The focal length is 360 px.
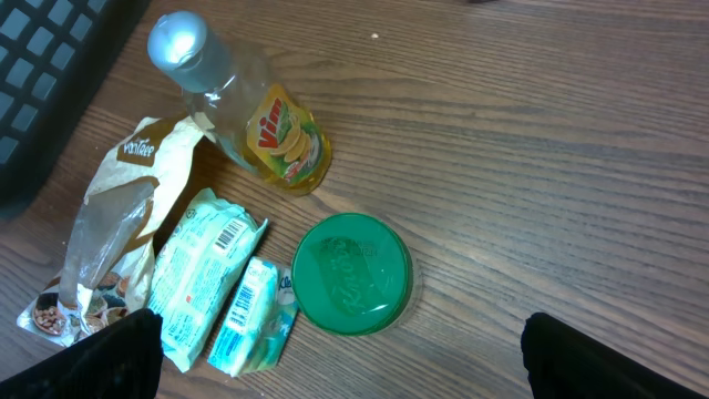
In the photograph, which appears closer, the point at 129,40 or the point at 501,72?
the point at 501,72

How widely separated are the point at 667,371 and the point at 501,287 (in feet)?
0.325

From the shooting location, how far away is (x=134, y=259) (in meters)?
0.275

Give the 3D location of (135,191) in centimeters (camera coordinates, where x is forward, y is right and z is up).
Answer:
(28.4, -17.1, 0.5)

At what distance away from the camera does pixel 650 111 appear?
0.831ft

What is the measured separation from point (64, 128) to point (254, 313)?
0.340m

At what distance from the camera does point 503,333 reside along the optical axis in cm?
23.8

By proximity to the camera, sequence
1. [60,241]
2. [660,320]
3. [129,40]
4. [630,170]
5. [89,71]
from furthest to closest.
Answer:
1. [129,40]
2. [89,71]
3. [60,241]
4. [630,170]
5. [660,320]

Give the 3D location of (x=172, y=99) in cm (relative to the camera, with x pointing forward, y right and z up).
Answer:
(38.2, -19.1, 10.6)

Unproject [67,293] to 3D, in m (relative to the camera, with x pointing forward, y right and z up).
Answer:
(0.286, -0.229, -0.076)

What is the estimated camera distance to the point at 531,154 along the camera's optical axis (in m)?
0.267

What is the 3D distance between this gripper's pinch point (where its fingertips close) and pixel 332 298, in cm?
9.9

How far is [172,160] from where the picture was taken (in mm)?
281

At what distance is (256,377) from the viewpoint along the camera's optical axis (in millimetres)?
273

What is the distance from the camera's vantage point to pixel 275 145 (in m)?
0.234

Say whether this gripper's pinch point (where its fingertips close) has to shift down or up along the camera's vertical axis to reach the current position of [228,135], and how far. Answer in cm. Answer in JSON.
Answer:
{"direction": "up", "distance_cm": 7.1}

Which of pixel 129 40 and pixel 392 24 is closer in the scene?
pixel 392 24

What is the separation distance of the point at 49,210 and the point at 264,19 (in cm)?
30.9

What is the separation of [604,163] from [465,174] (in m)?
0.094

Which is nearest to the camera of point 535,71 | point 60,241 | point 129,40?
point 535,71

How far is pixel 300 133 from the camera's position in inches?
9.88

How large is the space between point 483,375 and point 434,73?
9.26 inches

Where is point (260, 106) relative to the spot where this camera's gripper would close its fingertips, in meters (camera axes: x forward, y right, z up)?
(0.111, -0.051, 0.087)

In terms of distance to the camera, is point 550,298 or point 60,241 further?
point 60,241

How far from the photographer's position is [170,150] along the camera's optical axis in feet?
0.938

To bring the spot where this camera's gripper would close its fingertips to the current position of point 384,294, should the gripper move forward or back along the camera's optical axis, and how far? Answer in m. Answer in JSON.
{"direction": "forward", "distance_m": 0.090}

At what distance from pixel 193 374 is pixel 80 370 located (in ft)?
0.843
